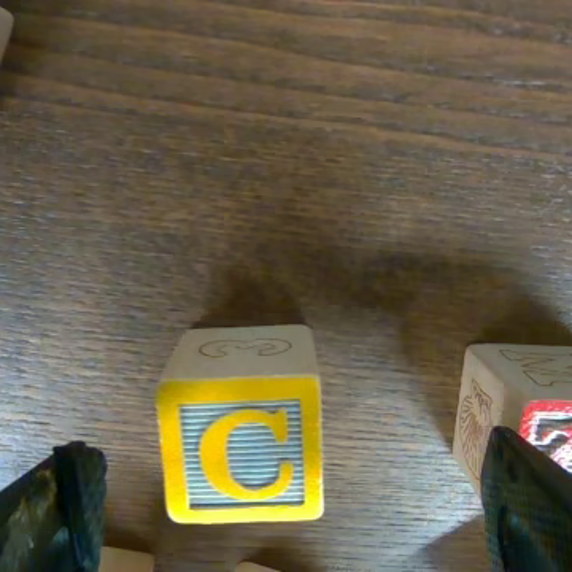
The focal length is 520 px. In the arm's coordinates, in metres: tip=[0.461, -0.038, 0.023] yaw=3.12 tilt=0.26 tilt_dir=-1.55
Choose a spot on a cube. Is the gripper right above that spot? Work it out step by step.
Cube: at (240, 380)
Where the gripper would land: (270, 469)
Error right in the picture ≈ -0.005 m
Error up in the picture ≈ 0.017 m
Picture right, in the arm's axes = (cos(yaw), sin(yaw)) = (cos(3.12), sin(3.12)) = (-1.000, 0.022)
Picture up, in the arm's axes = (-sin(yaw), cos(yaw)) = (-0.022, -1.000)
Move = error right × picture right + error up × picture up = -0.005 × (-1.000, 0.022) + 0.017 × (-0.022, -1.000) = (0.005, -0.017) m
Target = tip + move = (0.461, -0.038) + (0.005, -0.017) = (0.466, -0.055) m
Length of the move = √(0.005² + (-0.017)²) = 0.018 m
Lined up (within 0.02 m)? 0.018 < 0.02, so yes
